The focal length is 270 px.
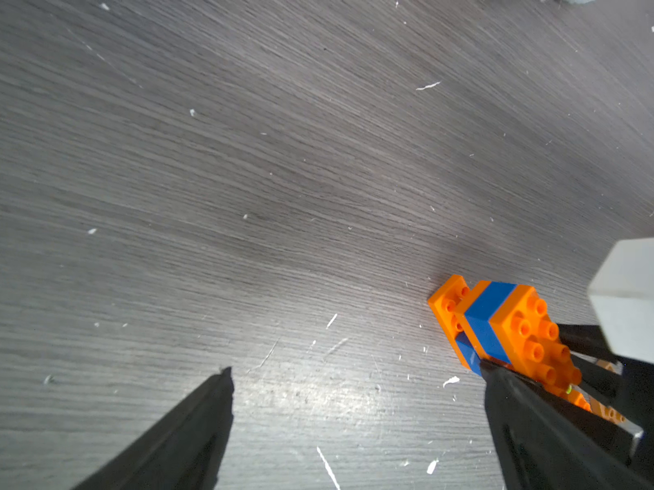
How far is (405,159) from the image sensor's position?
192 mm

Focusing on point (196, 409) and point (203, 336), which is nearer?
point (196, 409)

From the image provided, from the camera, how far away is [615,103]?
27.2 centimetres

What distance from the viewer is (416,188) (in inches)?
7.67

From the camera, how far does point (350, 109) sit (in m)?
0.18

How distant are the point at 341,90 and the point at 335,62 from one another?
0.055ft

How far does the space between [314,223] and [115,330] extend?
0.365 ft

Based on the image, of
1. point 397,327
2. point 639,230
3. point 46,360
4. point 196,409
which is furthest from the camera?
point 639,230

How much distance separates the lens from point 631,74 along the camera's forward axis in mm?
281

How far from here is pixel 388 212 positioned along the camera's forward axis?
0.19 meters

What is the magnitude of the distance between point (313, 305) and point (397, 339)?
6.7cm

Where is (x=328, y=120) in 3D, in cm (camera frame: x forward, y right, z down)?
(17.4, 0.2, -7.5)

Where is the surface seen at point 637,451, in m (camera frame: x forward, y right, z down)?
(0.100, 0.125, 0.078)

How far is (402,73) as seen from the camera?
190mm

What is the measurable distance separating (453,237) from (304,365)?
0.14 meters

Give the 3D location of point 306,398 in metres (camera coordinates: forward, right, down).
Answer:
(0.173, -0.012, 0.088)

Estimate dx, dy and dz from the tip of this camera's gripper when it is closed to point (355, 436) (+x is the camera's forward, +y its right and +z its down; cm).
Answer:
(8.8, 1.1, 7.1)

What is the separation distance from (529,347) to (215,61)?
22.5 cm

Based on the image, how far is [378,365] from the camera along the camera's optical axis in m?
0.19

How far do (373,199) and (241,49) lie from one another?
11.3cm

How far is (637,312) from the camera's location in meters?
0.08

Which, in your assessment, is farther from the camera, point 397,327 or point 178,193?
point 397,327

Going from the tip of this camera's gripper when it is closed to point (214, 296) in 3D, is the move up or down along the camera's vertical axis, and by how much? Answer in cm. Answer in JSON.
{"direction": "up", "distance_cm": 2.2}

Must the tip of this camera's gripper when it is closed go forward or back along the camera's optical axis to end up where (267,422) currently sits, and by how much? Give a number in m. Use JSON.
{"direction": "forward", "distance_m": 0.071}

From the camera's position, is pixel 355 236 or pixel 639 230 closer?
pixel 355 236

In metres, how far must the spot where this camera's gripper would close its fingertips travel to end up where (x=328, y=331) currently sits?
0.08

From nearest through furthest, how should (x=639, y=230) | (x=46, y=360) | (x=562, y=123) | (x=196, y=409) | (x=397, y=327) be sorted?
(x=196, y=409)
(x=46, y=360)
(x=397, y=327)
(x=562, y=123)
(x=639, y=230)
